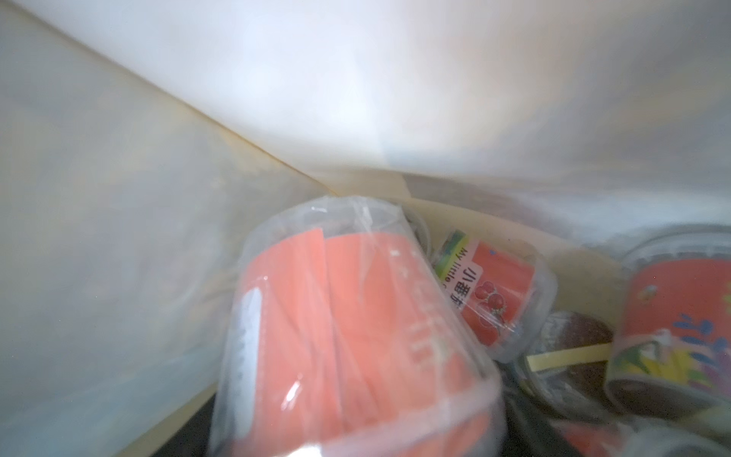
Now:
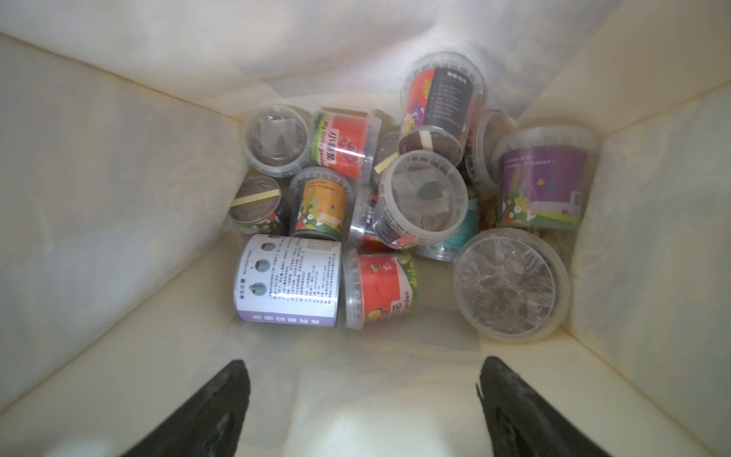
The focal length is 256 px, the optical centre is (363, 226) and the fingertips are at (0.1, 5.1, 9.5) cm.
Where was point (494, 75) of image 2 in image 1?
out of view
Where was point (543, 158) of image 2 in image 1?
out of view
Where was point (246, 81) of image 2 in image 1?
[383, 170]
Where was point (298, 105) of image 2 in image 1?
[428, 211]
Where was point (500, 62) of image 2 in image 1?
out of view
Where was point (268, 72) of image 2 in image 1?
[422, 171]
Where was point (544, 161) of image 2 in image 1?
out of view
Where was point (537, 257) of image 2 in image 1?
out of view
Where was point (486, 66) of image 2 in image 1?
out of view
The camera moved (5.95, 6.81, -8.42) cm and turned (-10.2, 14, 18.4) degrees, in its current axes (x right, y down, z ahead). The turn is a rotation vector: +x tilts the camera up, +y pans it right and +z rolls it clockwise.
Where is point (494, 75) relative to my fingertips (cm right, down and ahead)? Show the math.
Match in image 1: out of view, so can't triangulate
Depth ~ 19.7 cm
Right of the camera ~ 10.1 cm
Down from the camera ~ -10.9 cm
From the fingertips = (right, down, depth) - fingertips = (10.1, -10.9, 19.7) - (0.1, 5.1, 9.5) = (10.0, -16.0, 10.2) cm
Is that point where the fingertips would close? no
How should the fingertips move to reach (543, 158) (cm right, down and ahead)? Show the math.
Match in image 1: out of view, so can't triangulate
Depth ~ 18.8 cm
Right of the camera ~ 13.2 cm
Down from the camera ~ -4.7 cm
From the fingertips = (right, down, depth) - fingertips = (13.2, -4.7, 18.8) - (0.1, 5.1, 9.5) = (13.1, -9.8, 9.3) cm
Is that point where the fingertips would close? no
